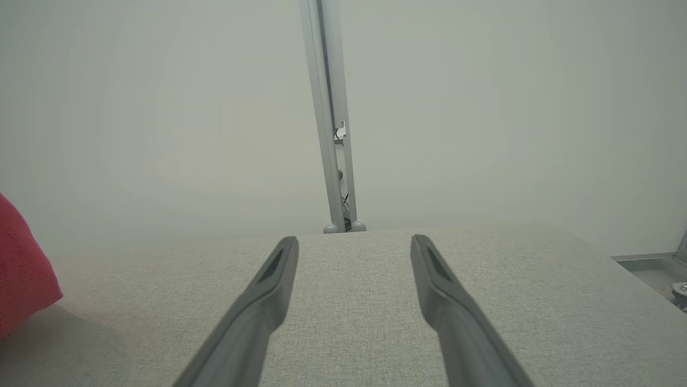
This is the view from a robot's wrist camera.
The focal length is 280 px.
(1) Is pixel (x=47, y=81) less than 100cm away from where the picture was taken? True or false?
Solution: True
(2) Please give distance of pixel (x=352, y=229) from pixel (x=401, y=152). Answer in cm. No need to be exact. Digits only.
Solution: 24
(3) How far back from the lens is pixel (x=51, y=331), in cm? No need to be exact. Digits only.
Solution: 29
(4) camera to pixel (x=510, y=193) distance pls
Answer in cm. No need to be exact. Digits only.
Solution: 70
